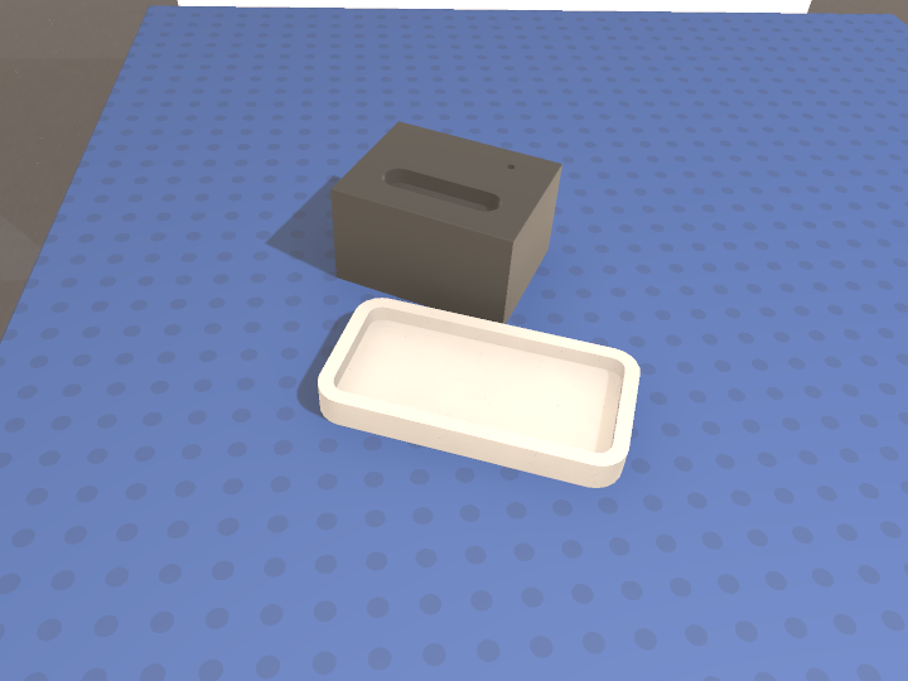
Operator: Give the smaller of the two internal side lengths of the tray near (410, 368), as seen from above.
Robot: ~5.7 centimeters
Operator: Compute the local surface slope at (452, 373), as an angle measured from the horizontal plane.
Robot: ~0 degrees
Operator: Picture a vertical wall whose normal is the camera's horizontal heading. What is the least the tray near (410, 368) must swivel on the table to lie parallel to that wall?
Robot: ~15 degrees
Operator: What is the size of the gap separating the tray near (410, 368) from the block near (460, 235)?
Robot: ~1.1 centimeters
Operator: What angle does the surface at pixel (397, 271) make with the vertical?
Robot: ~0 degrees
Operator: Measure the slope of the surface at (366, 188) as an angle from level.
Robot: ~0 degrees
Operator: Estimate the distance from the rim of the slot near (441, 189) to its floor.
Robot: ~0.8 centimeters
